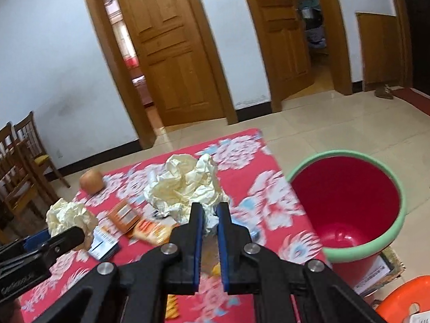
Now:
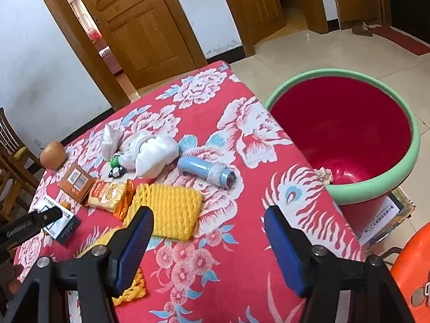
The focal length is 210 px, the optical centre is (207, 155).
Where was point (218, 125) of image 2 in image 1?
[250, 191]
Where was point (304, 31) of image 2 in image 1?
[329, 91]
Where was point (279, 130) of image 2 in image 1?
[296, 203]
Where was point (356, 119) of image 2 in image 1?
[360, 193]
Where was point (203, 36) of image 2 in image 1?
[236, 87]
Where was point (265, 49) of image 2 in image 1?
[291, 106]
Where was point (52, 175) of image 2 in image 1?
[88, 198]
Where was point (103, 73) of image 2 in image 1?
[135, 103]
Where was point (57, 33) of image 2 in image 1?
[98, 56]
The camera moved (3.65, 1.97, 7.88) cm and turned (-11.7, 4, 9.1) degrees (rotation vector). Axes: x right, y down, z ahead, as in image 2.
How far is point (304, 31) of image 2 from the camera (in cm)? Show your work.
Match in image 1: (329, 91)
Lens distortion: too large to triangulate
Depth ~ 183.0 cm
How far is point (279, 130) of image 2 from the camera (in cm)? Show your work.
Match in image 1: (296, 203)
Lens distortion: too large to triangulate
Depth ~ 23.2 cm
